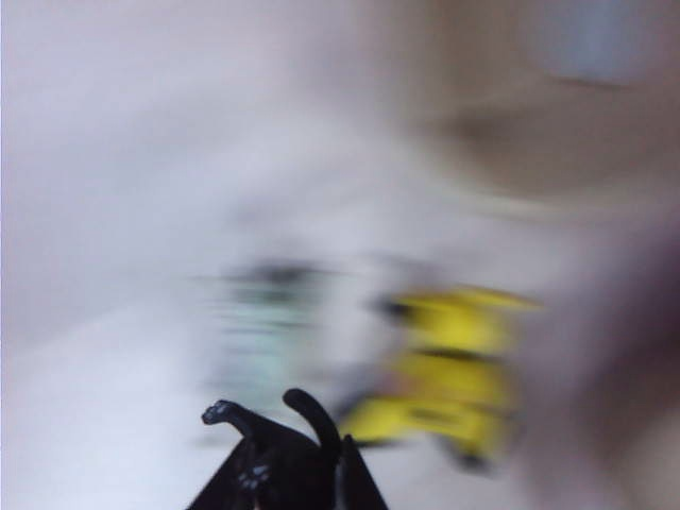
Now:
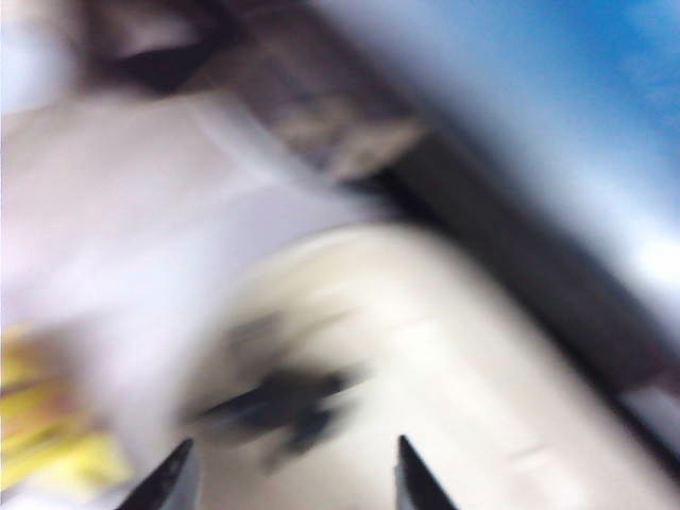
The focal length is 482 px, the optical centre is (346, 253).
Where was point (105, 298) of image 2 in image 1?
[534, 277]
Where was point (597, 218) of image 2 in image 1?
out of view
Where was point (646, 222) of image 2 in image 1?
out of view
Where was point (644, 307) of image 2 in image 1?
out of view
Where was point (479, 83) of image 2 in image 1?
out of view
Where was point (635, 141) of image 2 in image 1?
out of view
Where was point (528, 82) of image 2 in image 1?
out of view
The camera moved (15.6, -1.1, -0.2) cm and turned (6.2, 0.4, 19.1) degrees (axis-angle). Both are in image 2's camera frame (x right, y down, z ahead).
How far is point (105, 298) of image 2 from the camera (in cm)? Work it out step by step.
Match in image 1: (534, 277)
Lens distortion: small
Without the rotation = (534, 277) rotated by (-6.2, -0.4, -19.1) degrees = (537, 266)
Disparity in x = 537 - 105 = 432 px
Pixels from centre = 537 - 346 = 191 px
Depth = (focal length × move right - pixels from centre × move ahead) / disparity = (482 × 15.6 - 191 × (-0.2)) / 432 = (7519.2 - (-38.2)) / 432 = 7557.4 / 432 = 17.5 cm
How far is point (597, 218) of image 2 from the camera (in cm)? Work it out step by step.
Match in image 1: out of view, so can't triangulate
Estimated depth ≈ 19.9 cm
